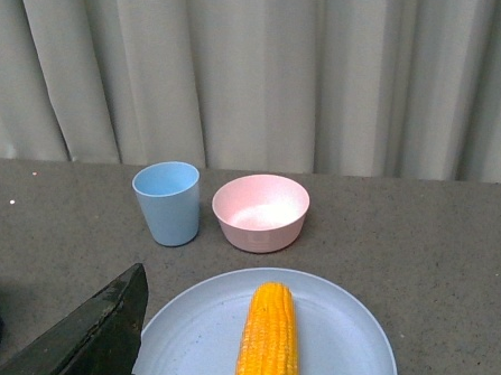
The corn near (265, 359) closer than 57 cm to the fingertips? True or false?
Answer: True.
